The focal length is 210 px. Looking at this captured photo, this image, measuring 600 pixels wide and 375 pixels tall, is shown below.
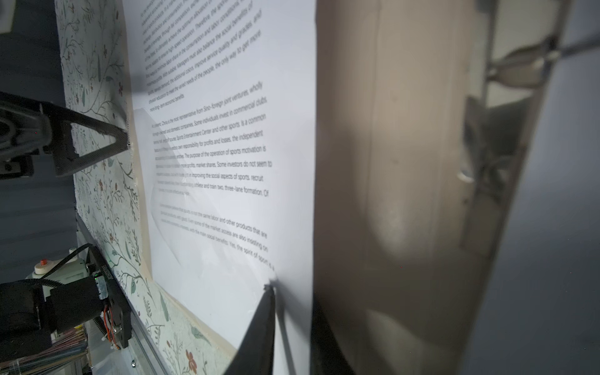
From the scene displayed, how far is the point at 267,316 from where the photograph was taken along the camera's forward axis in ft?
0.251

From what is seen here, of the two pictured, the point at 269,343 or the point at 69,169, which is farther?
the point at 69,169

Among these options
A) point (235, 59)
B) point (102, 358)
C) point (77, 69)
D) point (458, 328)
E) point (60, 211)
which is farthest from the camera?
point (60, 211)

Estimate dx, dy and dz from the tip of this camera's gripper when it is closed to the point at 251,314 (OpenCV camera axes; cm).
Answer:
(-2.1, 1.9, 2.5)

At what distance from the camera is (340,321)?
83mm

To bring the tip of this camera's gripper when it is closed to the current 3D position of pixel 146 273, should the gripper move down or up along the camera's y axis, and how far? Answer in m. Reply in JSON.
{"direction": "down", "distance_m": 0.045}

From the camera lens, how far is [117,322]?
31.2cm

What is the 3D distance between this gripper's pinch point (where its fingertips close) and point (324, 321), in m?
0.026

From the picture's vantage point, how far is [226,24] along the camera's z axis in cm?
9.8

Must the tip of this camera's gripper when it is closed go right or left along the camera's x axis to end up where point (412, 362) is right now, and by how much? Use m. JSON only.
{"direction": "right", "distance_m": 0.042}

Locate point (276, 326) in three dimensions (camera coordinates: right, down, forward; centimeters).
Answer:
(-0.6, 6.6, 10.3)

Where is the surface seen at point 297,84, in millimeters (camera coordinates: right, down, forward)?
(3, -33, 76)

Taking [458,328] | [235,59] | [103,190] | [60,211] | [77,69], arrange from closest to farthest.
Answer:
1. [458,328]
2. [235,59]
3. [103,190]
4. [77,69]
5. [60,211]

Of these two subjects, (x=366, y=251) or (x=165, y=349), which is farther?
(x=165, y=349)

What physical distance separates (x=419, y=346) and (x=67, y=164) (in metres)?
0.301

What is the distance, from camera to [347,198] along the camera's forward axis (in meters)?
0.075

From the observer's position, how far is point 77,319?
12.20 inches

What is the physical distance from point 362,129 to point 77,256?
615mm

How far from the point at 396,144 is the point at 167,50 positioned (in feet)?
0.521

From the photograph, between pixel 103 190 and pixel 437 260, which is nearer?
pixel 437 260

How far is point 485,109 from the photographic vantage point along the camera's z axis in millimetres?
52

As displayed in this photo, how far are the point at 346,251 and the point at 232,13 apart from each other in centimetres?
10.7

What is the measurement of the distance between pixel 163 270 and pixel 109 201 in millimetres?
185

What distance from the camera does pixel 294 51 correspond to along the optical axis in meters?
0.075

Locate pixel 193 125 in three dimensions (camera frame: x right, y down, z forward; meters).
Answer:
(-0.060, -0.034, 0.131)

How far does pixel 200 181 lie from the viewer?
134 mm

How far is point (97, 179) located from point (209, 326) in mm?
322
